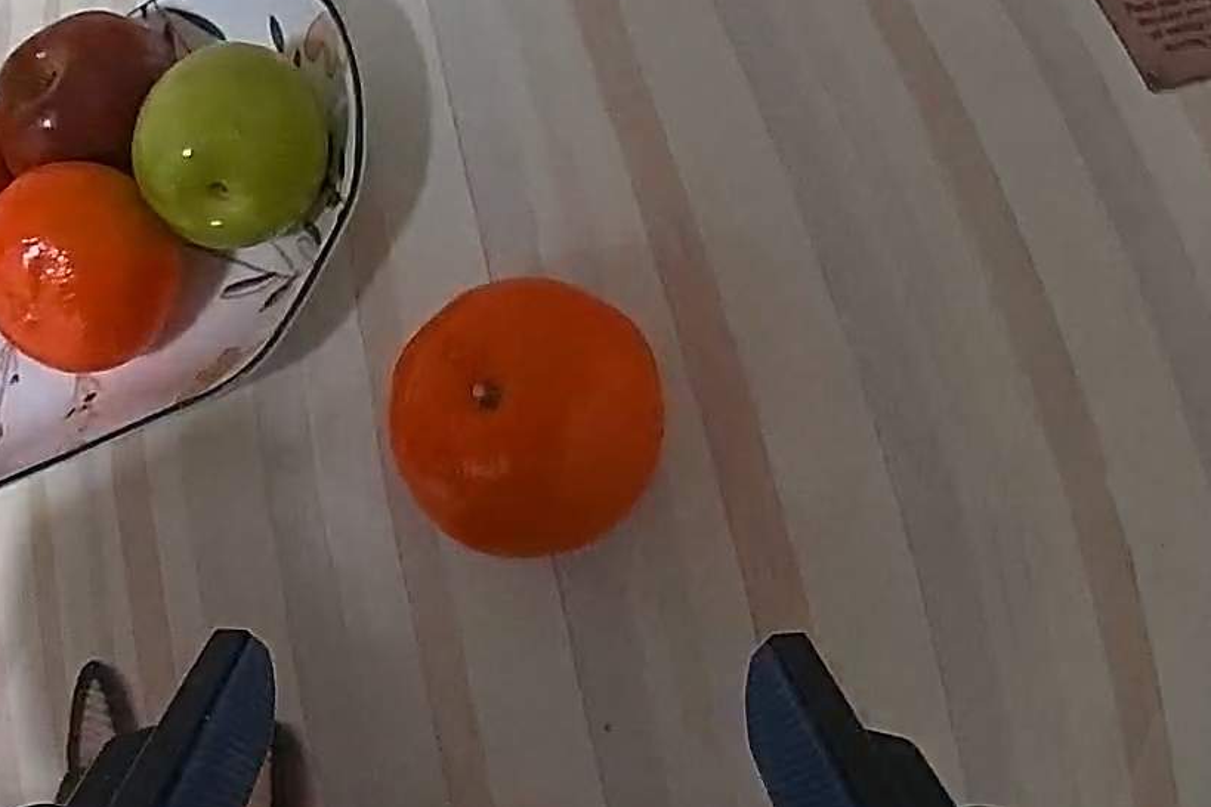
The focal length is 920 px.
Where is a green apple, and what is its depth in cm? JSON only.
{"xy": [229, 132], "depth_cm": 21.8}
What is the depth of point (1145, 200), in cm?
19.1
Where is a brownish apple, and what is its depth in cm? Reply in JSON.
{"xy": [73, 86], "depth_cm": 24.1}
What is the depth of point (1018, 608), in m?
0.185
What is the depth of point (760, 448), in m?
0.213
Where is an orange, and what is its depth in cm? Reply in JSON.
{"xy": [525, 399], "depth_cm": 18.5}
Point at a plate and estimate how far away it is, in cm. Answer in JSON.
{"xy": [33, 413], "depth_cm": 28.4}
